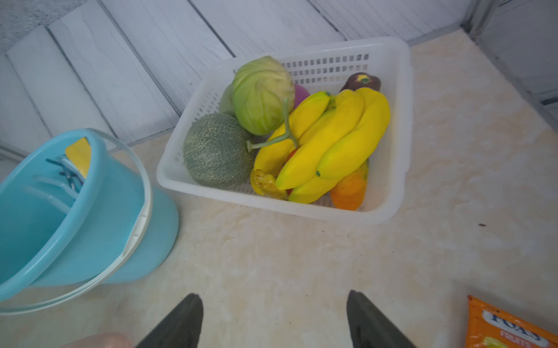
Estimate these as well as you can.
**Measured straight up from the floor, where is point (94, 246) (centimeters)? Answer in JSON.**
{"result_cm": 13.6}

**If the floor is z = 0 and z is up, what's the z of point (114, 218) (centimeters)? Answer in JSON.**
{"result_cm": 13.4}

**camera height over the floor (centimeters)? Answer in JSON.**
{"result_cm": 30.5}

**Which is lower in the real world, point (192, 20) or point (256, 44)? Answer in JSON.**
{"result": "point (256, 44)"}

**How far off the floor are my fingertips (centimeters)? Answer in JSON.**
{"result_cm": 20.1}

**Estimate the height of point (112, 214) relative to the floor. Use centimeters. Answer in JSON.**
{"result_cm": 13.9}

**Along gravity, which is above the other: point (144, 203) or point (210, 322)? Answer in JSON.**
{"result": "point (144, 203)"}

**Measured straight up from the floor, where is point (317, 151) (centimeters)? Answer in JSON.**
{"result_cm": 11.9}

